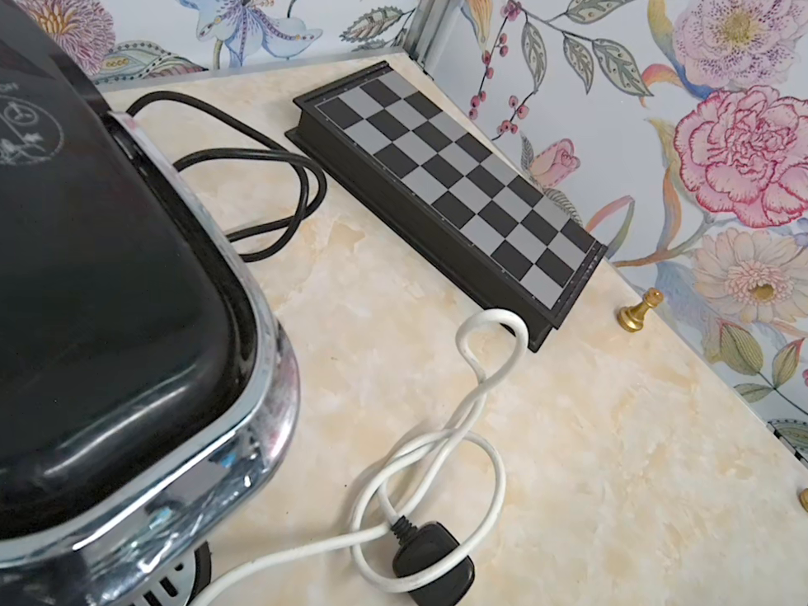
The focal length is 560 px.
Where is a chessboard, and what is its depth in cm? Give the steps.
Position in the image: (436, 182)
Opposite edges: (326, 86), (574, 303)
Apparent size = √((574 − 326)² + (303 − 86)²) = 330 px
True size ≈ 31.4 cm
Distance = focal length × true size ÷ apparent size = 560 × 31.4 ÷ 330 = 53.3 cm
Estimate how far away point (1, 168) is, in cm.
12.1
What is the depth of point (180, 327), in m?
0.124
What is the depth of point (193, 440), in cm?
11.6
